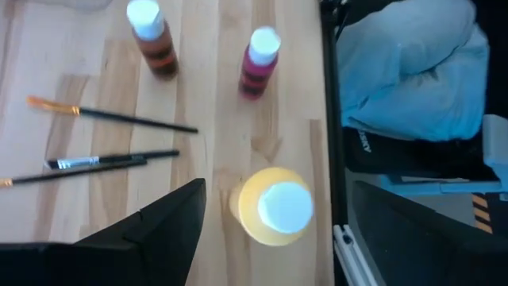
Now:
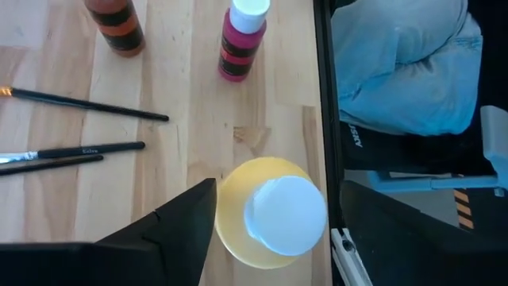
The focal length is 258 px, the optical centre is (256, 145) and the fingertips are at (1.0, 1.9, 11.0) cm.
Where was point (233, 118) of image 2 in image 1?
[251, 131]
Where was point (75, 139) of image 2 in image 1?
[126, 147]
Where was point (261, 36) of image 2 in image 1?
[274, 66]
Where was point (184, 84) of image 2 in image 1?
[211, 102]
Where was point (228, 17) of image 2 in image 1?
[247, 53]
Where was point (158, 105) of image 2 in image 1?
[189, 119]
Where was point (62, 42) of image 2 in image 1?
[115, 70]
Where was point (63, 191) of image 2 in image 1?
[116, 188]
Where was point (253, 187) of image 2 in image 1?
[264, 189]
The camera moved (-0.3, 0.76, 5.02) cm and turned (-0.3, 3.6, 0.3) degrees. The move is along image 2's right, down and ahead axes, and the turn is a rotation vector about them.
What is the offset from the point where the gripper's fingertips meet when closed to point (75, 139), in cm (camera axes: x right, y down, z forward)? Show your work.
In image 1: (126, 147)
Lens distortion: small
Without the rotation = (126, 147) rotated by (0.3, -3.6, -0.3) degrees = (105, 146)
Parallax in x = 105 - 75 = 30 px
Pixels from centre = 105 - 256 = -151 px
Depth = (focal length × move right - pixels from centre × move ahead) / parallax = (258 × (-0.3) - (-151) × 5.02) / 30 = (-77.4 - (-758.02)) / 30 = 680.62 / 30 = 22.7 cm
Right of the camera ≈ -16.1 cm
Down from the camera ≈ -0.5 cm
Offset = (right, down, depth) - fingertips = (-16.1, -0.5, 22.7) - (1.0, 1.9, 11.0) = (-17.1, -2.4, 11.7) cm
Between the fingers? no
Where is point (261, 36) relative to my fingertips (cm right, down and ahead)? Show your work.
In image 1: (274, 66)
Lens distortion: small
Without the rotation = (274, 66) rotated by (0.3, -3.6, -0.3) degrees = (257, 65)
Parallax in y = 65 - 36 = 29 px
Pixels from centre = 65 - 145 = -80 px
Depth = (focal length × move down - pixels from centre × move ahead) / parallax = (258 × 0.76 - (-80) × 5.02) / 29 = (196.08 - (-401.6)) / 29 = 597.68 / 29 = 20.6 cm
Right of the camera = (x - centre x) × depth / focal length = (261 - 256) × 20.6 / 258 = 0.4 cm
Down from the camera = (y - centre y) × depth / focal length = (36 - 145) × 20.6 / 258 = -8.7 cm
Offset = (right, down, depth) - fingertips = (0.4, -8.7, 20.6) - (1.0, 1.9, 11.0) = (-0.6, -10.6, 9.6) cm
Between the fingers? no
